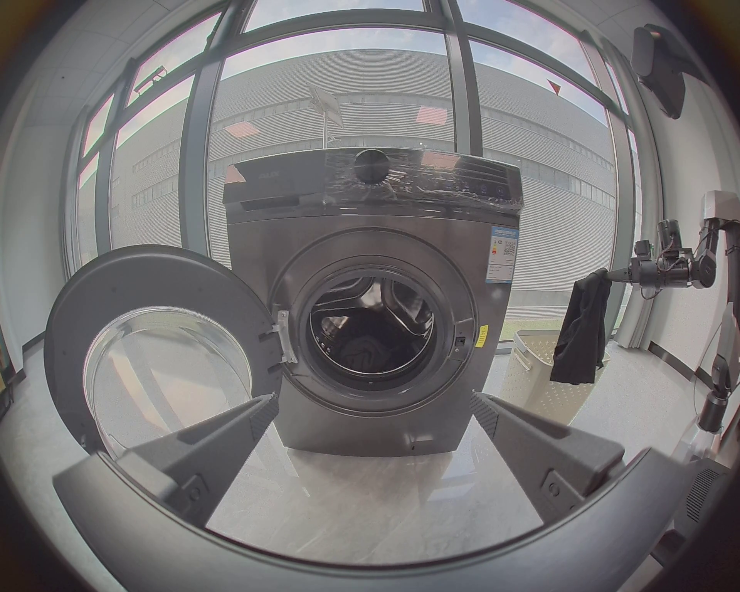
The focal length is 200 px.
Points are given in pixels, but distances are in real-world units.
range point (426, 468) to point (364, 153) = 86 cm
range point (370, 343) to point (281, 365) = 28 cm
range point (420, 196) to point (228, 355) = 42 cm
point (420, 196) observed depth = 31 cm
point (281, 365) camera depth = 40 cm
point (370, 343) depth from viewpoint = 59 cm
